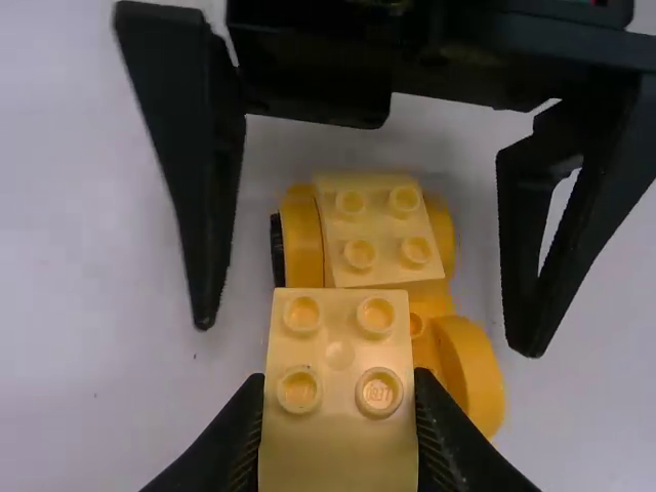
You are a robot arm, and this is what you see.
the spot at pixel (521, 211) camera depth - 13.6 centimetres
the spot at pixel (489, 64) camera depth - 10.0 centimetres
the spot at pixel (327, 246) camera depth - 11.1 centimetres
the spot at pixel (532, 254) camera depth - 13.1 centimetres
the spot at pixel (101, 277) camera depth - 13.7 centimetres
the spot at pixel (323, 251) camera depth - 11.5 centimetres
